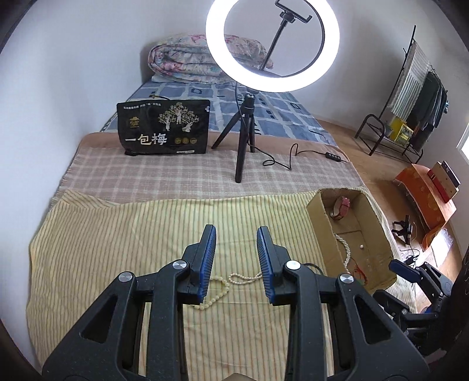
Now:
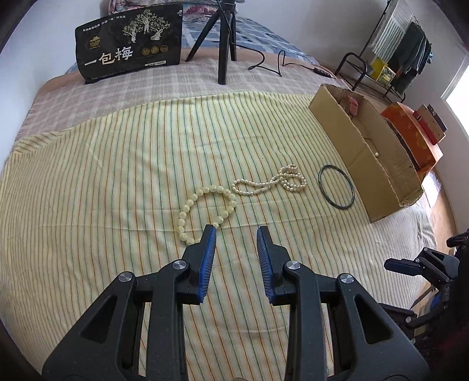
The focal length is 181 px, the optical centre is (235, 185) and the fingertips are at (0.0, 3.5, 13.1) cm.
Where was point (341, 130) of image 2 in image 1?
[324, 235]
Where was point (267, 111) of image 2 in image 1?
[268, 215]
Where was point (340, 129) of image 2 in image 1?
[324, 234]
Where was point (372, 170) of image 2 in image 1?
[340, 271]
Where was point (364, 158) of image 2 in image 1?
[336, 261]
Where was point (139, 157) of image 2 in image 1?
[170, 247]
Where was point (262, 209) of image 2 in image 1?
[245, 294]
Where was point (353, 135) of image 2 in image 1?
[332, 242]
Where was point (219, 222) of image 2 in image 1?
[216, 298]
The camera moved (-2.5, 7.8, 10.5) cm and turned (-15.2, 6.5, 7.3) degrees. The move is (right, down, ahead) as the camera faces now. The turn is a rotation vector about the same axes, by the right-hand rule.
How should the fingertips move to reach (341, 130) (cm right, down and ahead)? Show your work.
Match in image 1: (324, 235)
Lens distortion: too large to triangulate
Estimated depth ≈ 24.9 cm
Right of the camera ≈ 17.2 cm
Down from the camera ≈ -8.9 cm
From the fingertips = (right, down, depth) - fingertips = (17.2, -8.9, 24.9) - (0.0, 3.5, 13.1) = (17.2, -12.4, 11.8) cm
Between the fingers? no
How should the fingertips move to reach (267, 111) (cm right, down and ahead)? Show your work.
Match in image 1: (268, 215)
Lens distortion: too large to triangulate
Estimated depth ≈ 27.6 cm
Right of the camera ≈ 5.3 cm
Down from the camera ≈ -12.1 cm
From the fingertips = (right, down, depth) - fingertips = (5.3, -12.1, 27.6) - (0.0, 3.5, 13.1) = (5.3, -15.6, 14.5) cm
Between the fingers? no
